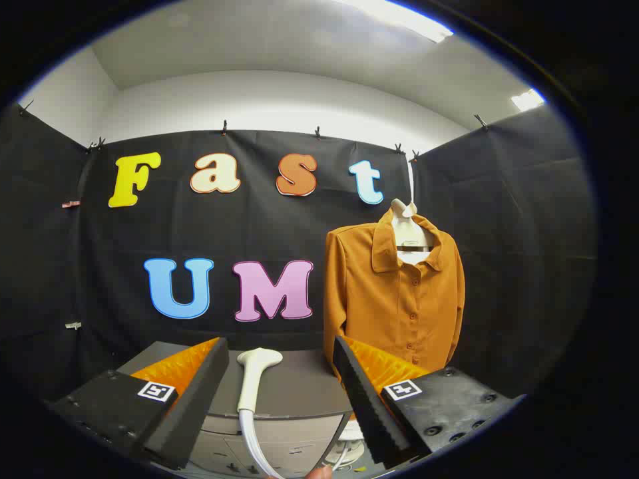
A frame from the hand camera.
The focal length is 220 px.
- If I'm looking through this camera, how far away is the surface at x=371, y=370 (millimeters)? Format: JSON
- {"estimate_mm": 91}
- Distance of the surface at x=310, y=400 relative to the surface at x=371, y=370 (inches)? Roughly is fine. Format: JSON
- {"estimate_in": 15}
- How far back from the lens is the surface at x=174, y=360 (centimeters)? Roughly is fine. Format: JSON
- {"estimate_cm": 8}
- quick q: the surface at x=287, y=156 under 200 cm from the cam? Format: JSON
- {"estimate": true}
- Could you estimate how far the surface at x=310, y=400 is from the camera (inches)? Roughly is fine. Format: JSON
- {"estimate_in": 13}
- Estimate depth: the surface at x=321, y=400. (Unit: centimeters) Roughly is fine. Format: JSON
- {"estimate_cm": 33}
